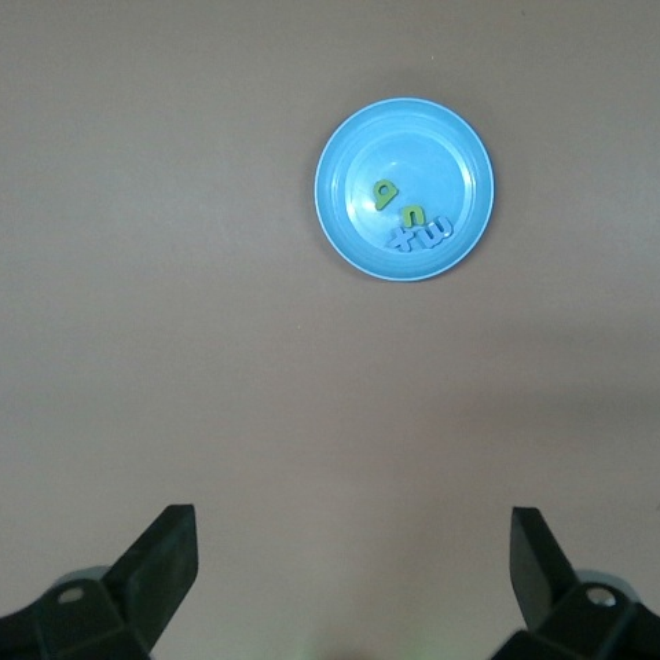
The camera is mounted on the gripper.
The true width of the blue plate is 7.8 inches.
